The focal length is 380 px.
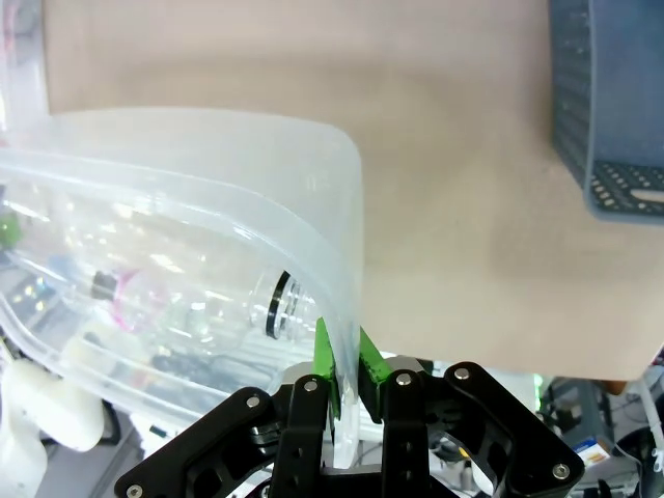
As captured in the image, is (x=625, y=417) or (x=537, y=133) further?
(x=625, y=417)

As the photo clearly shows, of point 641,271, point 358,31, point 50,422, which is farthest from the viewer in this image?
point 50,422

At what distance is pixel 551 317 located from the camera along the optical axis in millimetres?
423

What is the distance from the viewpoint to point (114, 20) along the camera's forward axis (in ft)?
1.12

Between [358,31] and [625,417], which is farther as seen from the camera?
[625,417]

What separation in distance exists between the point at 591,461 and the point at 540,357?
136.9 cm

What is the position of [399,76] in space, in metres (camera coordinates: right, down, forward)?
(0.064, -0.170, 0.326)

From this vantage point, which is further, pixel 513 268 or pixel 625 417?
pixel 625 417

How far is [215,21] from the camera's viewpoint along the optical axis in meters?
0.33

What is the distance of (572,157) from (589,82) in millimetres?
84

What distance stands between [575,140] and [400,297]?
273 millimetres

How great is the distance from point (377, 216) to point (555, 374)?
1.176 ft

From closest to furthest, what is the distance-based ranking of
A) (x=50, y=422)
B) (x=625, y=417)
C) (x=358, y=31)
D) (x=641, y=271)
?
(x=358, y=31), (x=641, y=271), (x=50, y=422), (x=625, y=417)

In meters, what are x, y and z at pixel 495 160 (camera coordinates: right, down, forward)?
(0.163, -0.096, 0.345)

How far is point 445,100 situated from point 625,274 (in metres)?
0.31

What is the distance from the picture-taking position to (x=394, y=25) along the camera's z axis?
0.985 ft

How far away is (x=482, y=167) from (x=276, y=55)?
236 millimetres

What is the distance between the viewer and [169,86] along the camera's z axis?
37.9cm

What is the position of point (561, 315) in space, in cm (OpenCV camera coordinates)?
(29.3, 7.5, 41.8)

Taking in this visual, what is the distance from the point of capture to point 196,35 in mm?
341

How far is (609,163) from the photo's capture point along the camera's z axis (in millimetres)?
306

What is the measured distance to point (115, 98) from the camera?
400 mm

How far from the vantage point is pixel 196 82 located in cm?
37.1
